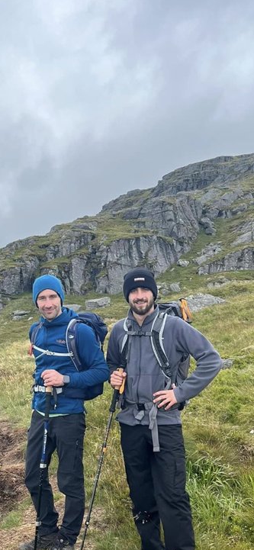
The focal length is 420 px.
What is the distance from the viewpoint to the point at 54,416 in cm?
548

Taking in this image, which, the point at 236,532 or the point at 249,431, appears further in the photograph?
the point at 249,431

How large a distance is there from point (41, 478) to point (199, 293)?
4231cm

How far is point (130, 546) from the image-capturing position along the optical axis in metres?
5.18

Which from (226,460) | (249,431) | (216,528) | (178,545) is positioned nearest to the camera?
(178,545)

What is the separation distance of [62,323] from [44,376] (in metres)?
0.81

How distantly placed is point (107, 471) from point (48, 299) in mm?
3594

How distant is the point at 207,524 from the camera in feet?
17.6

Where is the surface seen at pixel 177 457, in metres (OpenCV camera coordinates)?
(0.59, 2.13, 4.71)

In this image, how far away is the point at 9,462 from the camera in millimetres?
9009

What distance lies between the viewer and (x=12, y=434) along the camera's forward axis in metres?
10.7

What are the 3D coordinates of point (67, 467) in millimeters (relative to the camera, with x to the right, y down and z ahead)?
(-788, 2575, 5311)

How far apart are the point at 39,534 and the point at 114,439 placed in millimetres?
3316

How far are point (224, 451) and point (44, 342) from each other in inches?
164

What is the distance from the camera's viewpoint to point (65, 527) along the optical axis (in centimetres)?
526

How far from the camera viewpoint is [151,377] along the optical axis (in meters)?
5.00

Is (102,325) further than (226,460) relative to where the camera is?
No

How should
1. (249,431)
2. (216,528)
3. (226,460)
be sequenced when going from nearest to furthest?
(216,528)
(226,460)
(249,431)

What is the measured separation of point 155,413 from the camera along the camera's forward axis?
474cm

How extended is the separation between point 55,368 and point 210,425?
4477mm

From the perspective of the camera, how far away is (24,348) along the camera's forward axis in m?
26.6

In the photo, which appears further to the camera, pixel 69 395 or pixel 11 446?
pixel 11 446

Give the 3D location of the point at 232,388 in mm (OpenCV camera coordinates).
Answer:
(2844, 3119, 11297)
